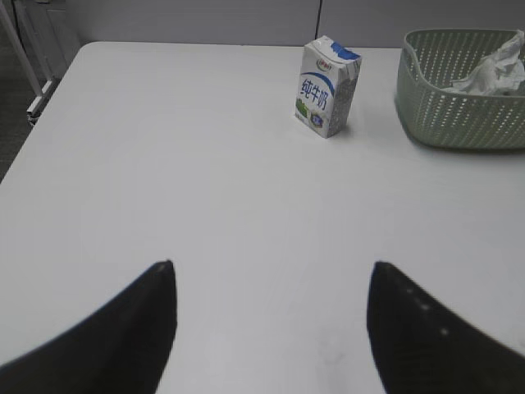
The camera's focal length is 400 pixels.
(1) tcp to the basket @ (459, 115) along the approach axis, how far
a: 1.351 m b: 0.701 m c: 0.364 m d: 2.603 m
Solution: c: 0.364 m
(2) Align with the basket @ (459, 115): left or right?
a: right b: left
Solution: a: right
